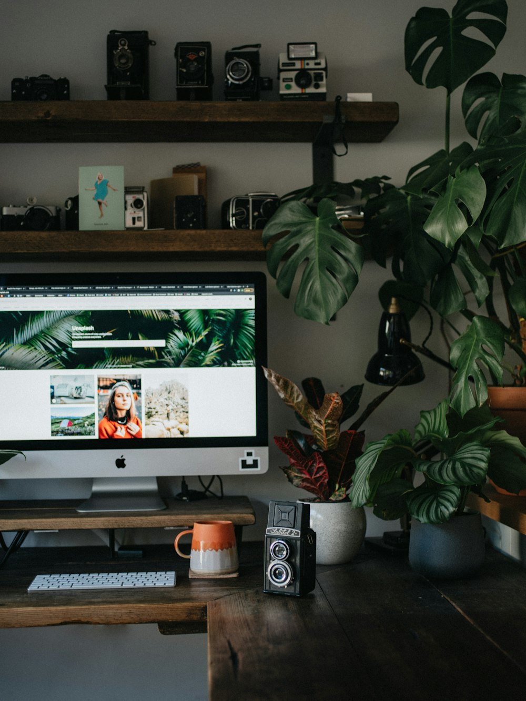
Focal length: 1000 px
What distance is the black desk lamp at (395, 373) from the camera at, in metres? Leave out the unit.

2.113

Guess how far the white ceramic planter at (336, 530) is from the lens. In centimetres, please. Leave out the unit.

190.3

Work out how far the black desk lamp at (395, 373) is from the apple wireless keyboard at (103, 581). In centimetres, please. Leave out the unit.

74.1

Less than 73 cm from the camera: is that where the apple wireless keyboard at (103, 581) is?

no

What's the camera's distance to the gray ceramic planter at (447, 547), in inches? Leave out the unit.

70.6

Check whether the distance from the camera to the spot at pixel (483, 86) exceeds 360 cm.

no

